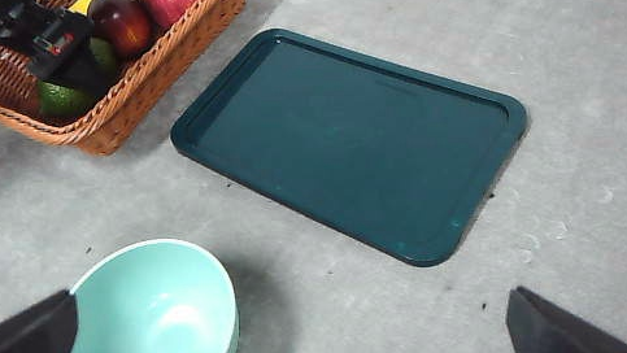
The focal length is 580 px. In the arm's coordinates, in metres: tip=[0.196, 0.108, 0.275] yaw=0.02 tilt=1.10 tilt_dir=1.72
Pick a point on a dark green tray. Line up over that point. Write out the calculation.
Dark green tray: at (353, 136)
Spot straight below the gripper: below the image
Error right in the image ≈ -0.009 m
Error up in the image ≈ 0.273 m
Image right, in the arm's axes = (cos(yaw), sin(yaw)) = (cos(0.02), sin(0.02)) = (1.000, 0.020)
Image up, in the arm's axes = (-sin(yaw), cos(yaw)) = (-0.020, 1.000)
Move = error right × image right + error up × image up = -0.009 × (1.000, 0.020) + 0.273 × (-0.020, 1.000) = (-0.014, 0.273) m
New position = tip + move = (0.196, 0.108) + (-0.014, 0.273) = (0.182, 0.381) m
Length of the move = √((-0.014)² + 0.273²) = 0.273 m
Lined up to begin with (within 0.02 m)? 0.273 ≥ 0.02, so no
